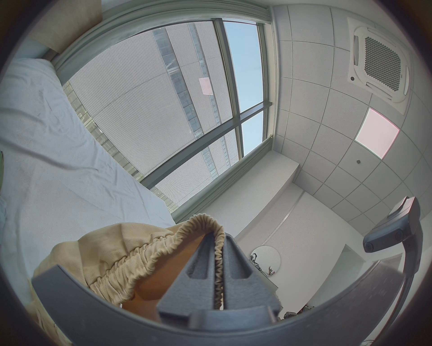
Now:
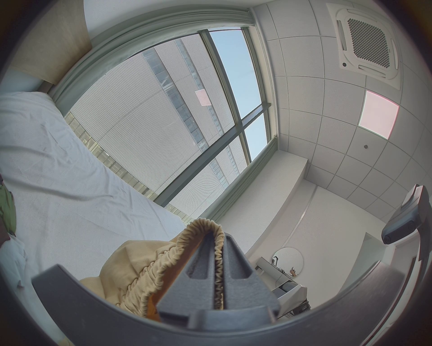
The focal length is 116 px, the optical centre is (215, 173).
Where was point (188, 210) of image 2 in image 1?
[173, 196]
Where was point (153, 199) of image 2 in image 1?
[139, 180]
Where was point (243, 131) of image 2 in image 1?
[240, 125]
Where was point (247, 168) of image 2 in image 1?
[238, 162]
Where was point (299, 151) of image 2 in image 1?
[292, 155]
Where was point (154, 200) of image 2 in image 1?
[140, 181]
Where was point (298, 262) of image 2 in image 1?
[275, 261]
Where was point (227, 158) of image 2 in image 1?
[220, 150]
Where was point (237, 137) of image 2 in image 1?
[233, 130]
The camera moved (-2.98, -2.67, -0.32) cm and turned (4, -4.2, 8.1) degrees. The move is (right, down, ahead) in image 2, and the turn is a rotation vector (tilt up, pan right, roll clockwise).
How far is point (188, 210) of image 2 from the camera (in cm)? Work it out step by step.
Match in image 1: (173, 196)
Lens distortion: small
Without the rotation = (173, 196) rotated by (-4, 4.2, -8.1) degrees = (186, 209)
Shift in x = 186 − 188 = -2 px, too small to triangulate
Depth by eye ≈ 168.9 cm
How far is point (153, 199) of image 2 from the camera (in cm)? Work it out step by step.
Match in image 1: (139, 180)
Lens distortion: too large to triangulate
Depth by eye ≈ 134.0 cm
